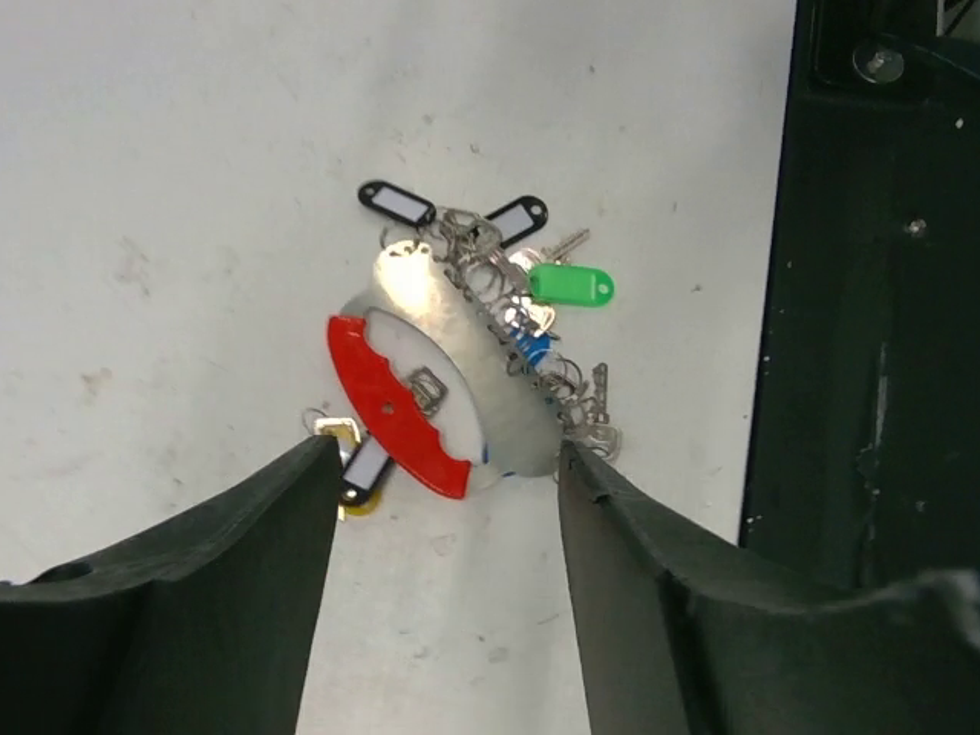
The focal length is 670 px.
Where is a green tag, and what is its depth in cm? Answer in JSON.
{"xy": [571, 285], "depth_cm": 36.2}
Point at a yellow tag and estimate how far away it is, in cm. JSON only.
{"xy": [366, 504], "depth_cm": 34.0}
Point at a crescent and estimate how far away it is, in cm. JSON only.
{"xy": [392, 406], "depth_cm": 34.0}
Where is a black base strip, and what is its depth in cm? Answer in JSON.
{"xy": [881, 383], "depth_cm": 35.1}
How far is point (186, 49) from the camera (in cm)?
40.7
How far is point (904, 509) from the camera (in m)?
0.335
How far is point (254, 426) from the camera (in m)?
0.351
